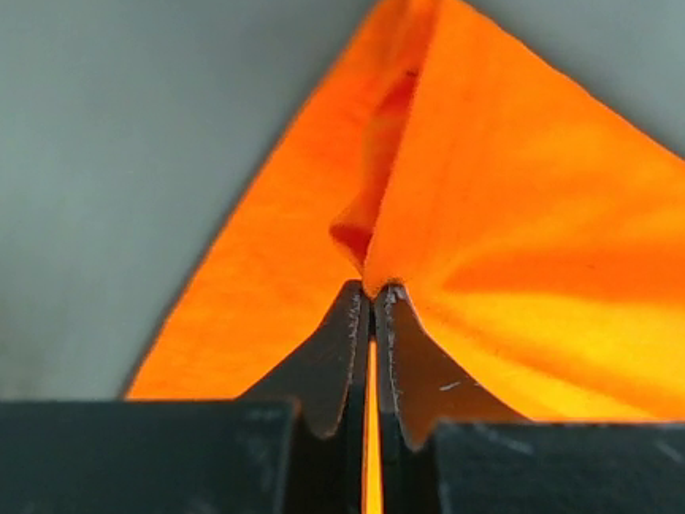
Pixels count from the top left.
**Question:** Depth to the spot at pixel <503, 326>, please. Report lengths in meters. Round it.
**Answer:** It's 0.22 meters away.

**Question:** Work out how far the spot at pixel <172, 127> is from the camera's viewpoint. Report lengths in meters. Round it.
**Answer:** 0.19 meters.

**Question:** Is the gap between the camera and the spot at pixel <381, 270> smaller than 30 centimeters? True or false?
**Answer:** True.

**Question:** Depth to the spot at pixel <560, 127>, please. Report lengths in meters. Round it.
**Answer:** 0.20 meters.

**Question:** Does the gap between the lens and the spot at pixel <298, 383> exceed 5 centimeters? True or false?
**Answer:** True.

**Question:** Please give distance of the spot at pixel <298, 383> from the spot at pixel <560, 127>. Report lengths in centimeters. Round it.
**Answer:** Somewhere around 15 centimeters.

